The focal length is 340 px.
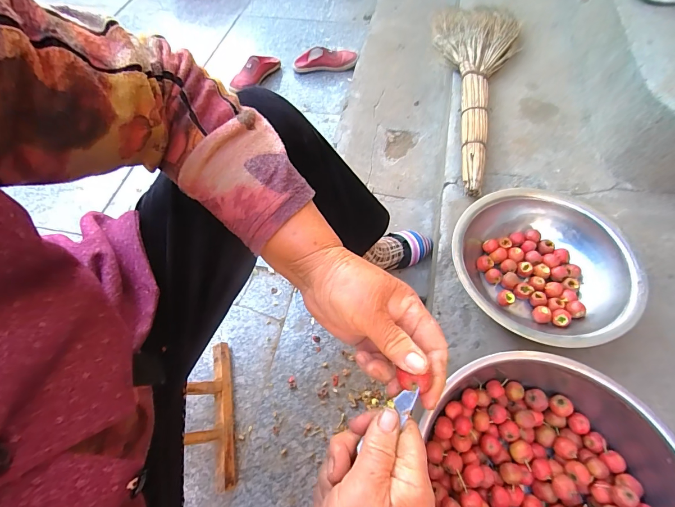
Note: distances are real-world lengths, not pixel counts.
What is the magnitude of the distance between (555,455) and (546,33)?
3.613 feet

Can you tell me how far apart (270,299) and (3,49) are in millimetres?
686

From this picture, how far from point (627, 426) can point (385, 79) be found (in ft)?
3.626

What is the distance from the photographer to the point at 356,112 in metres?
1.059

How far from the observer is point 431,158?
0.933 metres

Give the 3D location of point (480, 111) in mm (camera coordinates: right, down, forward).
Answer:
(331, -328, 781)

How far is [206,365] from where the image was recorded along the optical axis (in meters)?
0.743

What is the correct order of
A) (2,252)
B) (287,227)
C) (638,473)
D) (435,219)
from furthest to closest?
(435,219) → (638,473) → (287,227) → (2,252)

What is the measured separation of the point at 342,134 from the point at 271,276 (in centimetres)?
48.5

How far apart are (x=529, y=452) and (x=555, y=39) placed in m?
1.084

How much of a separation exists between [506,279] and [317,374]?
42.1 centimetres

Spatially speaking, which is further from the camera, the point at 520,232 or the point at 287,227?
the point at 520,232

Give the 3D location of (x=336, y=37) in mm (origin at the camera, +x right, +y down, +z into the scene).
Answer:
(-4, -925, 1456)

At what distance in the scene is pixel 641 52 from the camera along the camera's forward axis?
67.4 cm

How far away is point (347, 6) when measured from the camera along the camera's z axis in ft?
5.265

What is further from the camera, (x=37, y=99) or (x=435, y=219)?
(x=435, y=219)

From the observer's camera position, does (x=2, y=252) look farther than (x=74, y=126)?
No

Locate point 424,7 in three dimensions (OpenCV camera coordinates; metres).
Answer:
(0.353, -1.002, 1.379)

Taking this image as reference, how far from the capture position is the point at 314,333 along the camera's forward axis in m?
0.764

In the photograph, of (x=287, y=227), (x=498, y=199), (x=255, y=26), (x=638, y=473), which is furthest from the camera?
(x=255, y=26)

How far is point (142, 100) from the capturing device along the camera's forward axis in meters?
0.235

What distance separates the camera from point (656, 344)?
532 mm

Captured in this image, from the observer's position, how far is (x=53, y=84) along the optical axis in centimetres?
18.8
